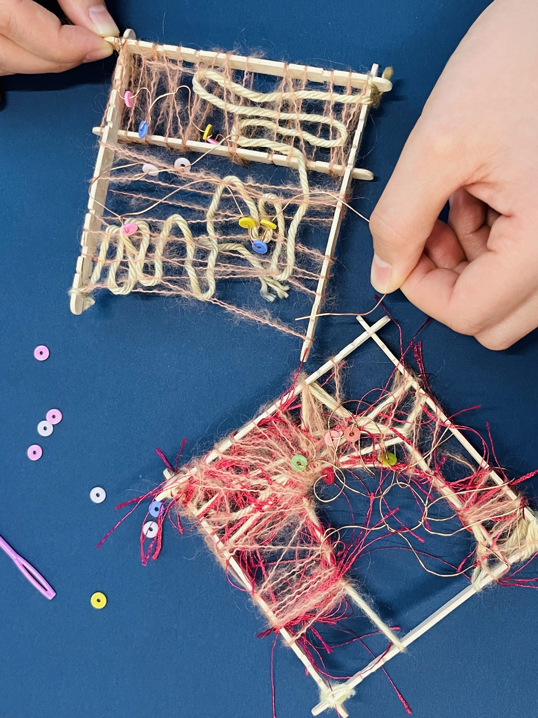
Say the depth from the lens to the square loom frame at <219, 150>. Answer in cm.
31.3 centimetres

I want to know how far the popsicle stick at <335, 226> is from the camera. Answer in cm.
30.1 centimetres

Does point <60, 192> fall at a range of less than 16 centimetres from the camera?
nope

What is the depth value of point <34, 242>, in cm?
33.6 centimetres

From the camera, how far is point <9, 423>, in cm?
34.1 centimetres

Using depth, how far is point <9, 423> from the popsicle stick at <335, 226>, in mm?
159 millimetres

